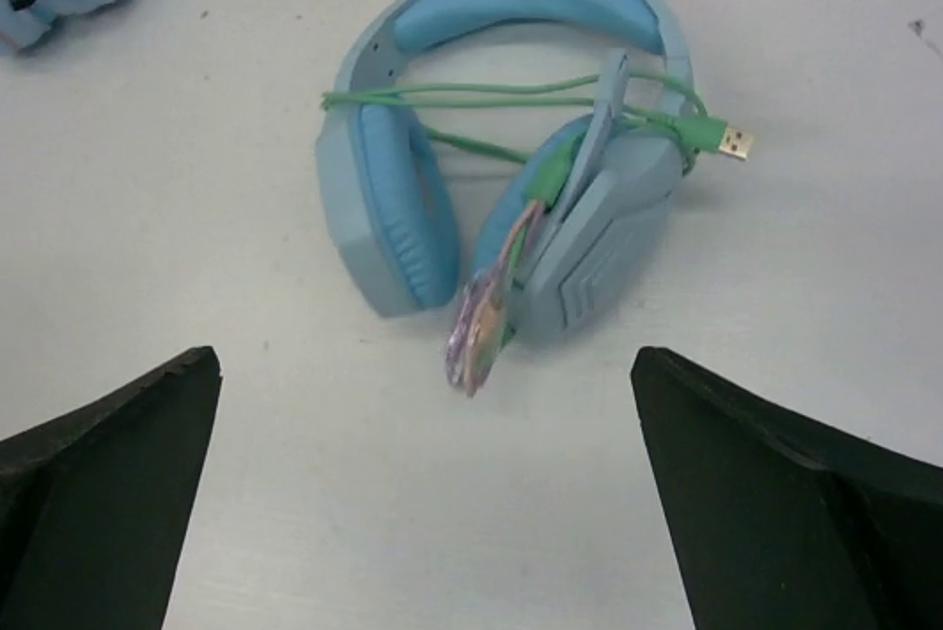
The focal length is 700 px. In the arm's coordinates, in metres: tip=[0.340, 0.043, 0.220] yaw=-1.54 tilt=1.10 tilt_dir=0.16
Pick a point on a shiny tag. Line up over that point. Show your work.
Shiny tag: at (481, 329)
Where the gripper would land: (536, 397)
Gap right in the image ≈ -0.012 m
Gap up in the image ≈ 0.024 m
Image right, in the arm's axes = (cos(yaw), sin(yaw)) = (cos(-1.54), sin(-1.54)) = (0.031, -1.000)
Image up, in the arm's axes = (-sin(yaw), cos(yaw)) = (1.000, 0.031)
Move = gap right × image right + gap up × image up = -0.012 × (0.031, -1.000) + 0.024 × (1.000, 0.031) = (0.024, 0.013) m
Target = tip + move = (0.340, 0.043) + (0.024, 0.013) = (0.364, 0.056) m
Distance to move = √(0.024² + 0.013²) = 0.027 m
Already lined up (within 0.02 m)? 0.027 ≥ 0.02, so no
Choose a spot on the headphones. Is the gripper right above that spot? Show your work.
Headphones: at (389, 201)
Where the gripper would land: (536, 397)
Gap right in the image ≈ -0.051 m
Gap up in the image ≈ 0.082 m
Image right, in the arm's axes = (cos(yaw), sin(yaw)) = (cos(-1.54), sin(-1.54)) = (0.031, -1.000)
Image up, in the arm's axes = (-sin(yaw), cos(yaw)) = (1.000, 0.031)
Move = gap right × image right + gap up × image up = -0.051 × (0.031, -1.000) + 0.082 × (1.000, 0.031) = (0.080, 0.054) m
Target = tip + move = (0.340, 0.043) + (0.080, 0.054) = (0.420, 0.097) m
Distance to move = √(0.080² + 0.054²) = 0.097 m
Lined up (within 0.02 m)? 0.097 ≥ 0.02, so no
